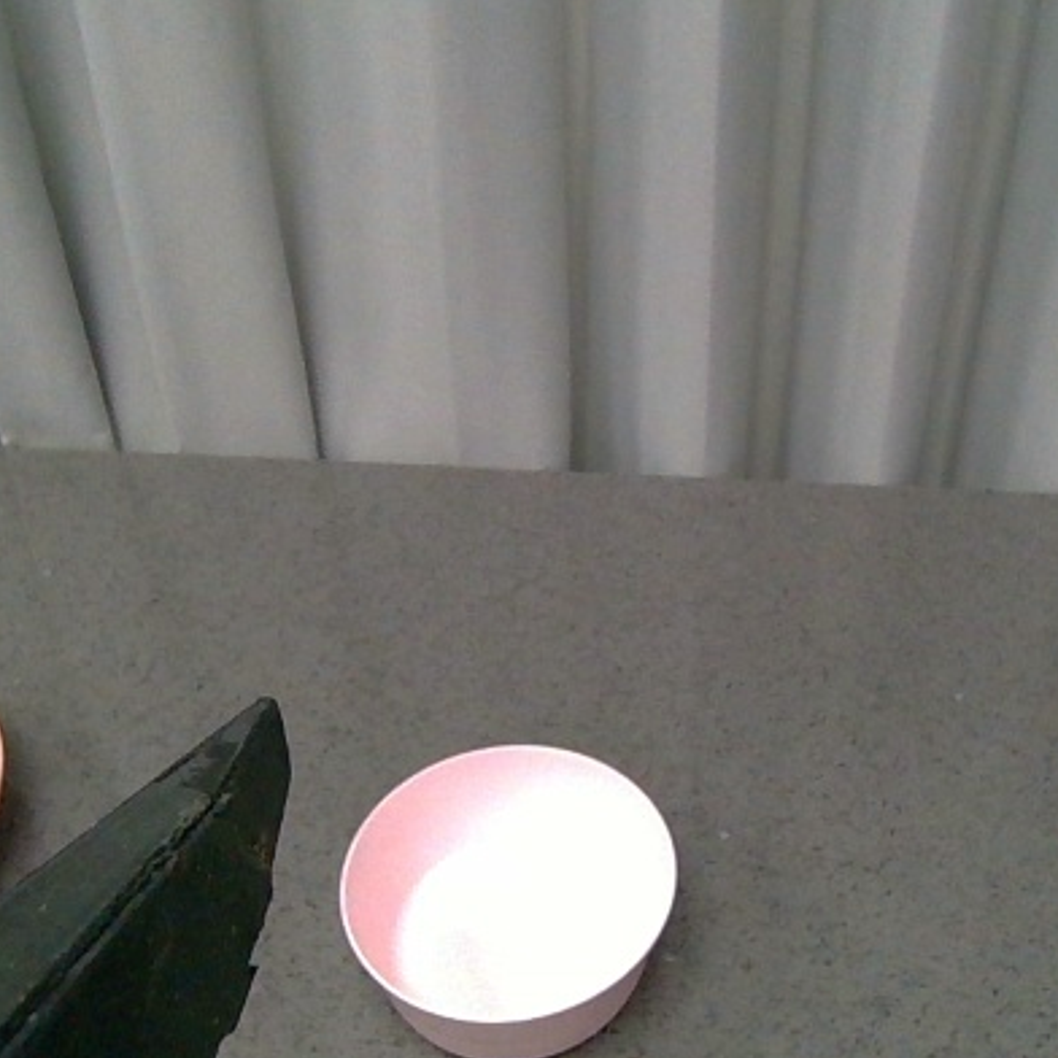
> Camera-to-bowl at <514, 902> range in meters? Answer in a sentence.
Judging by eye, the bowl at <514, 902> is 0.428 m from the camera.
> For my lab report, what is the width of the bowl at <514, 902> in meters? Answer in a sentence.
To fit around the bowl at <514, 902>, the fingers should spread 0.120 m.
